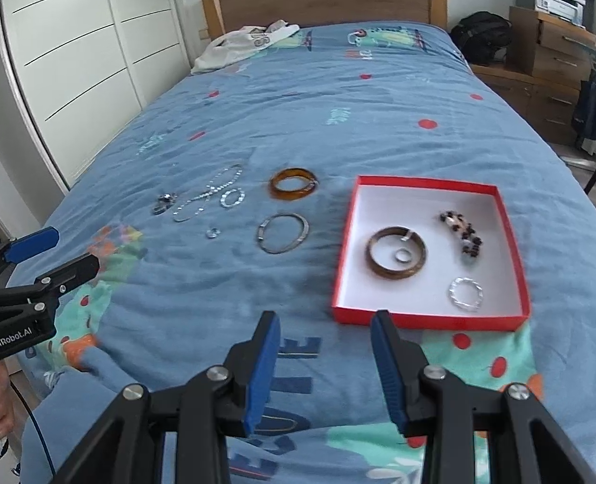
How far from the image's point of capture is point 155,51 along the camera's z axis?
1424mm

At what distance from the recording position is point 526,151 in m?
0.43

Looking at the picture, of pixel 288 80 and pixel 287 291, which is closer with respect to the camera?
pixel 287 291

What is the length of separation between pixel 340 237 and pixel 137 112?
1643 millimetres

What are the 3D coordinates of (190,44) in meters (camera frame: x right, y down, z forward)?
(-0.854, -1.482, 1.712)

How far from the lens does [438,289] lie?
29.7cm

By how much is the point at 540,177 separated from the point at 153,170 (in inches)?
31.51

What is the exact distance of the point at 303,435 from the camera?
22.4cm

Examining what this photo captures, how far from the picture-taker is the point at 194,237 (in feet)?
1.40

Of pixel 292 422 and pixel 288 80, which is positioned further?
pixel 288 80

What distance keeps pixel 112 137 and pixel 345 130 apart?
1344 mm

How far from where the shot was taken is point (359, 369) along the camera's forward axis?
252 millimetres

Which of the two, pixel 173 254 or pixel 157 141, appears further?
pixel 157 141

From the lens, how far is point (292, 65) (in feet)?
3.37

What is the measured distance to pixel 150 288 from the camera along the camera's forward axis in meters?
0.38

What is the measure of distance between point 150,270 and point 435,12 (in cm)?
192.3

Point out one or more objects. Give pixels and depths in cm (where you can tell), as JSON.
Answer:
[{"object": "beaded bracelet", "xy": [462, 231]}, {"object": "brown bangle", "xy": [396, 253]}, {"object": "amber bangle", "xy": [293, 183]}, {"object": "silver ring bracelet", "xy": [465, 294]}, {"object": "red box", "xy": [429, 320], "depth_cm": 25.0}, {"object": "backpack", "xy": [481, 38], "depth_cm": 105.9}]

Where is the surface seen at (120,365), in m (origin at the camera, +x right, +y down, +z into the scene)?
(-0.231, 0.156, 0.297)
